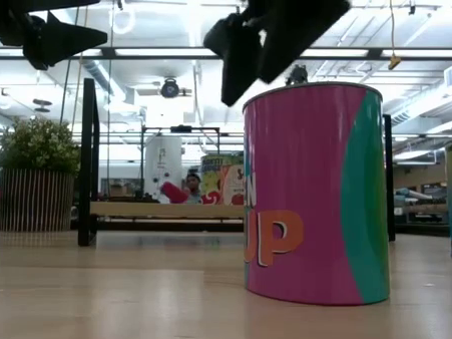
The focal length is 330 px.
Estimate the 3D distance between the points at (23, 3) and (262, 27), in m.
0.21
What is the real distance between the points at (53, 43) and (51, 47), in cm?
0.5
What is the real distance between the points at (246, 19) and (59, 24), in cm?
22.8
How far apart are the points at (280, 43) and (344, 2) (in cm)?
5.0
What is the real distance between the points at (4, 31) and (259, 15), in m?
0.25
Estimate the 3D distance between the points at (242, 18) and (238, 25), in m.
0.007
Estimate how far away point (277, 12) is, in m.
0.23
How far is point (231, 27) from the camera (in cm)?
30.1
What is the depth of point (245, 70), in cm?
29.3
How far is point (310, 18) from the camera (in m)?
0.23
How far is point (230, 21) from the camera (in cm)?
31.0
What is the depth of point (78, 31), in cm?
38.6
